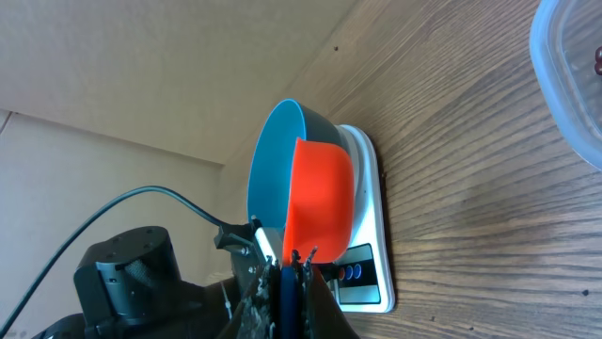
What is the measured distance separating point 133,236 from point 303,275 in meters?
0.22

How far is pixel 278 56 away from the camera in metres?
0.59

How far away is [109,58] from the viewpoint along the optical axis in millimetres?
603

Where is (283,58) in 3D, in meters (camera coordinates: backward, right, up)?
(-0.595, -0.029, 0.212)

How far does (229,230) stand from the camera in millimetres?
259

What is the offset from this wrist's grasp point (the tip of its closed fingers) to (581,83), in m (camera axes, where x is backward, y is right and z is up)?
(-0.042, 0.128, 0.073)

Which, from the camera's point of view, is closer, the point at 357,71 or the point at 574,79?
the point at 574,79

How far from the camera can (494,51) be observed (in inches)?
9.73

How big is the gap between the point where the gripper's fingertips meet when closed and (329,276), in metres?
0.27

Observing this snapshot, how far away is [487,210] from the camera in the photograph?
0.23 meters

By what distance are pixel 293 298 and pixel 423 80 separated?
0.30 meters

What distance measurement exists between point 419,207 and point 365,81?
19.6 centimetres

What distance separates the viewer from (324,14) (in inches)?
19.60

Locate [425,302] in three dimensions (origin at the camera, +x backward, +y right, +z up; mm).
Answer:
(-256, 107, -113)

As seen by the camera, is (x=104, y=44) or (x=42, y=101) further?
(x=42, y=101)

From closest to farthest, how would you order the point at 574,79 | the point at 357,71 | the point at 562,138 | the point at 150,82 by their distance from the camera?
the point at 574,79 → the point at 562,138 → the point at 357,71 → the point at 150,82

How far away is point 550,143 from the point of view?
0.649ft

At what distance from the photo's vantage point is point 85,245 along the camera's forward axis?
87.8cm

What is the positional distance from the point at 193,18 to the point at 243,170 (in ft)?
1.41

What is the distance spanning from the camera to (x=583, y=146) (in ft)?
0.40

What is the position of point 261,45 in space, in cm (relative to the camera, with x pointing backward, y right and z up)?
(-56.5, -6.8, 22.6)

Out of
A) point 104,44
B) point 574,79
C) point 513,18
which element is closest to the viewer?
point 574,79

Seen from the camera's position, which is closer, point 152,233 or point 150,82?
point 152,233

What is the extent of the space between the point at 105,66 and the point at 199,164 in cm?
51.9

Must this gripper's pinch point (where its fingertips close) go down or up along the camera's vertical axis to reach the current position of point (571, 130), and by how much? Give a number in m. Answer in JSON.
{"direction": "up", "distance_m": 0.050}

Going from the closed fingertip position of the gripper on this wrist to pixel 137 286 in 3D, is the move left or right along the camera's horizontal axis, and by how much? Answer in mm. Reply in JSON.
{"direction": "left", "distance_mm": 121}

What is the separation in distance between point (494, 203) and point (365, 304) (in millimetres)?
152
